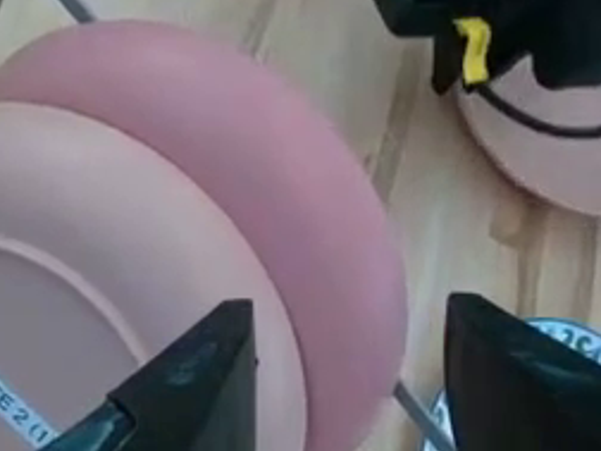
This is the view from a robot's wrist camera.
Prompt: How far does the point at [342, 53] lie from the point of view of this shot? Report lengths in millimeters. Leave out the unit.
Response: 476

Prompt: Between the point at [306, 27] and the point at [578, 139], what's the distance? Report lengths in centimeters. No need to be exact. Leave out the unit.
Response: 21

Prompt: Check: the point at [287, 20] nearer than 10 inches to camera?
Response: No.

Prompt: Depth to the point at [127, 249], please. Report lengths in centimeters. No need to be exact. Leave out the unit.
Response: 22

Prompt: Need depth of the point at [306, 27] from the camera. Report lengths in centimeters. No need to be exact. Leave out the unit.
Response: 47

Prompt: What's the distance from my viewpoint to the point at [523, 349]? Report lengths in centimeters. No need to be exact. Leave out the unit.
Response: 9

